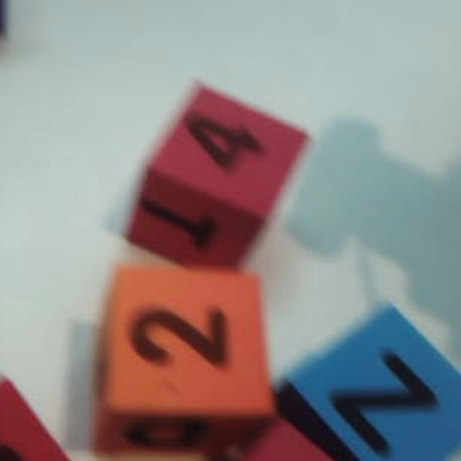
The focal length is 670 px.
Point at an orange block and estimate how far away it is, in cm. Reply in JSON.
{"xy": [183, 360], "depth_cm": 20.5}
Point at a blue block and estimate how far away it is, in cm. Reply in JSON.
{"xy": [381, 402], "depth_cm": 20.8}
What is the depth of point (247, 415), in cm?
20.3
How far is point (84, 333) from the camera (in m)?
0.260
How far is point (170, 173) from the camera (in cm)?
24.3
